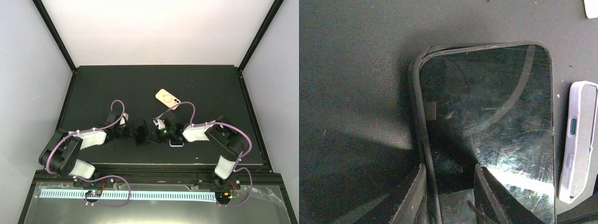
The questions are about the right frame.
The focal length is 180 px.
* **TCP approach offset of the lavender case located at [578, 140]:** 11 centimeters
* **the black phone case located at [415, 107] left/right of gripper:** left
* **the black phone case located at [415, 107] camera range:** 9 centimeters
